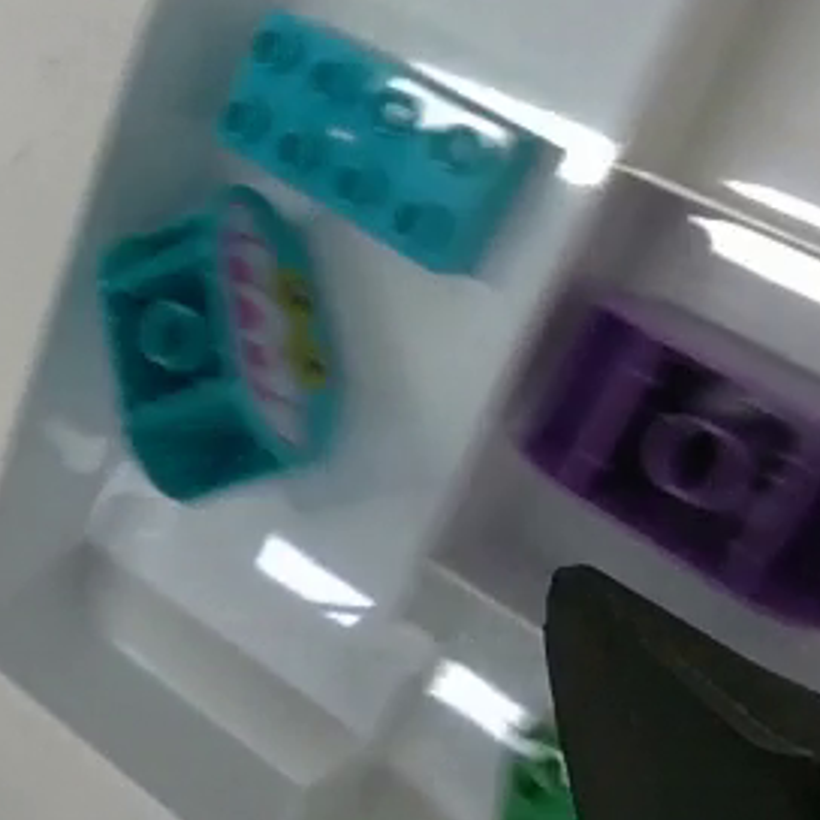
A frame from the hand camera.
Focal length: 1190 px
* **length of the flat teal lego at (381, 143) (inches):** 2.6
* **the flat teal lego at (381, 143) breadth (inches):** 1.3
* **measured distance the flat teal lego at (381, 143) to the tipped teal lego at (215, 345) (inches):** 2.1
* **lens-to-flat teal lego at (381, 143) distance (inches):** 9.4
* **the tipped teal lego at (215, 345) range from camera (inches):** 9.5
